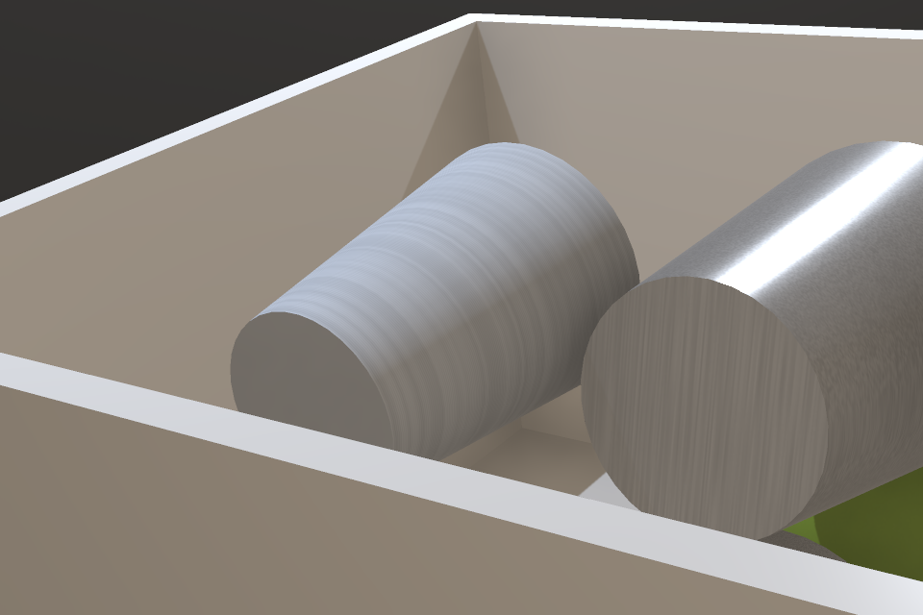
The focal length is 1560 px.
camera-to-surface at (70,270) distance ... 0.435 meters
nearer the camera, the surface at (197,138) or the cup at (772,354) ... the cup at (772,354)
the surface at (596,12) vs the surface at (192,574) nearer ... the surface at (192,574)
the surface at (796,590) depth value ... 0.212 meters
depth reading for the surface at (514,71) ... 0.568 meters
